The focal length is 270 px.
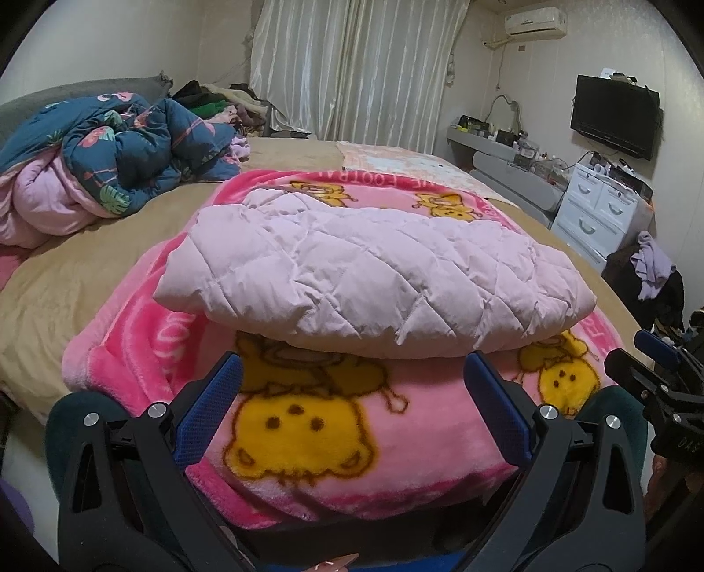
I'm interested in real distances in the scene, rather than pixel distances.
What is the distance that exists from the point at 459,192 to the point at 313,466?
888 mm

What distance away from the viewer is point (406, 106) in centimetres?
244.0

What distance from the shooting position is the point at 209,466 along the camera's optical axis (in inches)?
7.42

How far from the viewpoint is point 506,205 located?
37.87 inches

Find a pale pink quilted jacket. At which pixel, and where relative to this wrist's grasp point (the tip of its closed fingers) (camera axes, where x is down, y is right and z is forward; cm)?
(374, 280), offset (-3.5, 2.3, 13.5)

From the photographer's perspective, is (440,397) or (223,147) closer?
(440,397)

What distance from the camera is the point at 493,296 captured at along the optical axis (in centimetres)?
28.9

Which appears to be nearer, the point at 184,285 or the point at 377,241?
the point at 184,285

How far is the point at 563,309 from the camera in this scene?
30.3 cm

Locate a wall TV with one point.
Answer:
(616, 114)

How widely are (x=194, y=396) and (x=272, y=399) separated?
197mm

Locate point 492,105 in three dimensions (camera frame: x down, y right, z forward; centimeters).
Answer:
(-198.4, 160.4, 228.5)

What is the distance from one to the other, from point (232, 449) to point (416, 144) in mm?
3121

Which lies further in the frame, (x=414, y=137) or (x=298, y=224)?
(x=414, y=137)

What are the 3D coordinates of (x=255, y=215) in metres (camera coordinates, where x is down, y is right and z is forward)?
(-0.080, -0.117, 0.314)

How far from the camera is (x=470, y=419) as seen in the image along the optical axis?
0.831ft

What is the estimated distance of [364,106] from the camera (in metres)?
2.399

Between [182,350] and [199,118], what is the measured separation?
813mm

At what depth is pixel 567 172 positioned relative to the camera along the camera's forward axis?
1406mm
